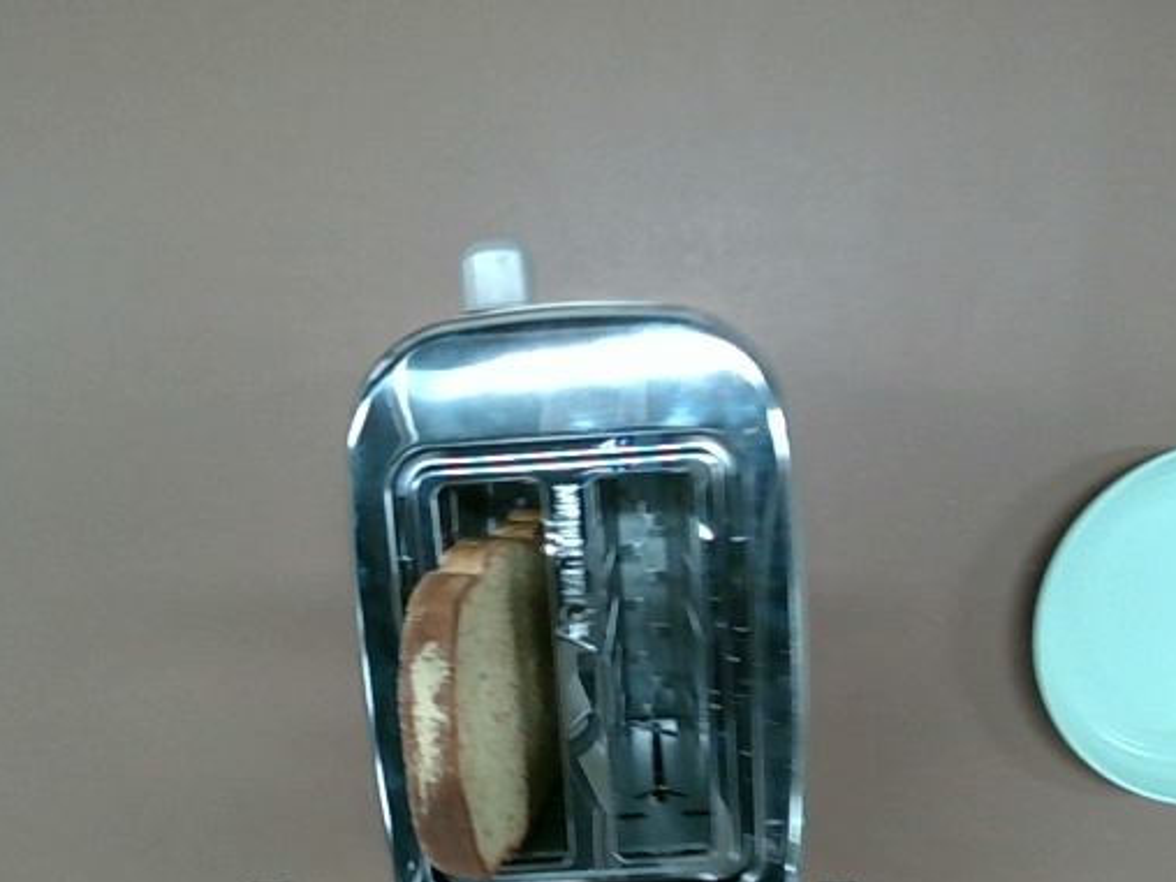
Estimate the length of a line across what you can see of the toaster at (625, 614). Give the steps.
Physical size ≈ 15.0 cm
Edges: (360, 630), (799, 605)
Apparent size = sqrt((799 - 360)^2 + (630 - 605)^2) = 440 px
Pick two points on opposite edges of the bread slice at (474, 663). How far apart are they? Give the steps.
Physical size ≈ 10.8 cm
Edges: (466, 541), (489, 876)
Apparent size = sqrt((489 - 466)^2 + (876 - 541)^2) = 336 px
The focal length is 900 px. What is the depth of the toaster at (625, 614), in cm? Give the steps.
Depth = focal length * physical size / apparent size = 900 * 15.0 / 440 = 30.7 cm
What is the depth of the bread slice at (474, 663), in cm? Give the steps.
Depth = focal length * physical size / apparent size = 900 * 10.8 / 336 = 28.9 cm
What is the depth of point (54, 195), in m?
0.459
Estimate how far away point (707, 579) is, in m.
0.307
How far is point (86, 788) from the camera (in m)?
0.514
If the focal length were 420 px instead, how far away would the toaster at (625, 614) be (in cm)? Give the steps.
Depth = focal length * physical size / apparent size = 420 * 15.0 / 440 = 14.3 cm
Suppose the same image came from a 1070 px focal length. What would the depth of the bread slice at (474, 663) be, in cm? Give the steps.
Depth = focal length * physical size / apparent size = 1070 * 10.8 / 336 = 34.4 cm
